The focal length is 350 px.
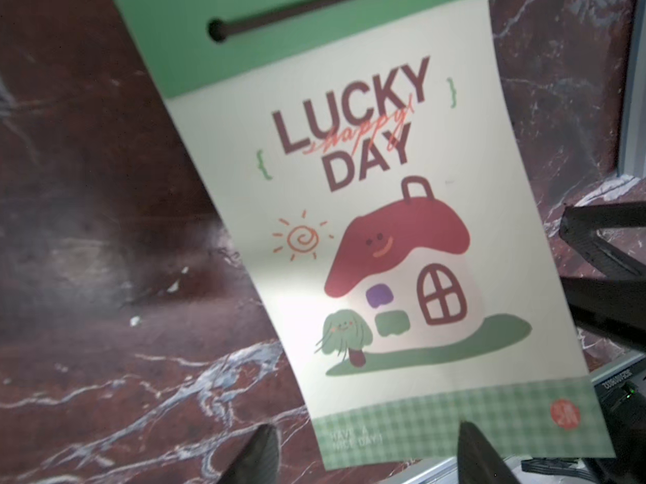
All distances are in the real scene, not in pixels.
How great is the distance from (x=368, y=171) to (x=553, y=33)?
93 millimetres

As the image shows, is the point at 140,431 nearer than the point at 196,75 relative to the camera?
No

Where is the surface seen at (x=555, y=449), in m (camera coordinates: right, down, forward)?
(0.073, 0.061, 0.101)

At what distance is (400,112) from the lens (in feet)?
0.372

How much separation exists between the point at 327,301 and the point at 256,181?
0.164 feet

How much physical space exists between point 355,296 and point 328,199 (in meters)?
0.038

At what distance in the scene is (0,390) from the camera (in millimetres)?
113

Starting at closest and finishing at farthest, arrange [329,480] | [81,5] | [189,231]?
1. [81,5]
2. [189,231]
3. [329,480]

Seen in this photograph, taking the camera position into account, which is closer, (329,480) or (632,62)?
(632,62)

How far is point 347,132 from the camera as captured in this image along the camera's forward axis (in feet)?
0.366

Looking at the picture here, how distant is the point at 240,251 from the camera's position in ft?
0.392

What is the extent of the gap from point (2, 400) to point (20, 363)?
1.3 centimetres

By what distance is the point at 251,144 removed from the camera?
106 millimetres

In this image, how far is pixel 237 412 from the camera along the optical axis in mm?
152

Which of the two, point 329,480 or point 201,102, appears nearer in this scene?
point 201,102

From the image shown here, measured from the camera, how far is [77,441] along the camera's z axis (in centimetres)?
13.0

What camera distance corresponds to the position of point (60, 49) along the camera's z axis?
85mm

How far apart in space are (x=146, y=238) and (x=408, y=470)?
221mm

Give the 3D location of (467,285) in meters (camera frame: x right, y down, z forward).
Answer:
(0.057, 0.016, 0.130)

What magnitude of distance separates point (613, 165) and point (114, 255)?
0.236 meters

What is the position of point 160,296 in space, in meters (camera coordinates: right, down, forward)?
(-0.051, 0.016, 0.118)

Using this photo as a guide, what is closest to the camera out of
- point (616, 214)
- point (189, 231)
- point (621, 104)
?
point (189, 231)

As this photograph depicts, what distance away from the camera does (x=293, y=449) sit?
175 mm
